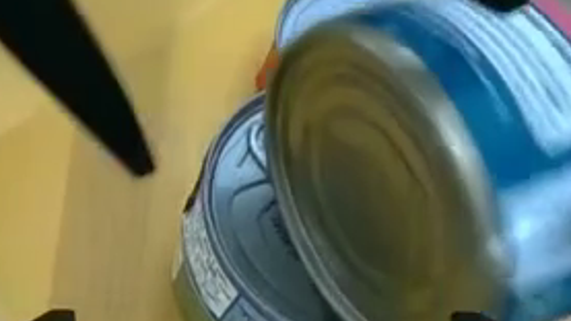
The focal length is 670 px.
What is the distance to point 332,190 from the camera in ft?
0.491

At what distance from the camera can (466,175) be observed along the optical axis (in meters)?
0.119

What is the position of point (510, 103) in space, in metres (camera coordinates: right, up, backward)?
(0.038, 0.009, -0.122)

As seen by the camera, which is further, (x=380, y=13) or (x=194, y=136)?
(x=194, y=136)

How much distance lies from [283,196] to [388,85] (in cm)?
5.1

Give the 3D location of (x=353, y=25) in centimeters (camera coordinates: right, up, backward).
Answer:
(1.2, 2.5, -13.2)

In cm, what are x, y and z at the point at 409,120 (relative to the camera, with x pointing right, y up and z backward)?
(2.1, 0.7, -12.4)

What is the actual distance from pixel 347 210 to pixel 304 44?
1.44 inches

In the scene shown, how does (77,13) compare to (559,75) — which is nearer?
(77,13)

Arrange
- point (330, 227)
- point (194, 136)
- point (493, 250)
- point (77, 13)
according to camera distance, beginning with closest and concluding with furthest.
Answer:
point (77, 13)
point (493, 250)
point (330, 227)
point (194, 136)

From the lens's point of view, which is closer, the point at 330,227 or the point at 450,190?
the point at 450,190

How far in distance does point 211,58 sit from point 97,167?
7.3cm

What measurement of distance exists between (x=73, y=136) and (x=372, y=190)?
0.153 meters

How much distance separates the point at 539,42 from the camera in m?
0.127

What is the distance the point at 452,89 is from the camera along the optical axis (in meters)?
0.121

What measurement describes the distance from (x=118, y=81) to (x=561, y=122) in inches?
3.03

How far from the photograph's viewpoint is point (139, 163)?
0.334 ft

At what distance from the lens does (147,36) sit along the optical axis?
0.916 ft

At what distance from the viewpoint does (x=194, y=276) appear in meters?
0.198

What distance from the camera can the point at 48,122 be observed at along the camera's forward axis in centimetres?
25.4

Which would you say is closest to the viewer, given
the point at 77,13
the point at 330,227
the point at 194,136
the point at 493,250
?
the point at 77,13

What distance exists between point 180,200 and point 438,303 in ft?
0.460

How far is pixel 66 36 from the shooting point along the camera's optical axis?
0.281 feet
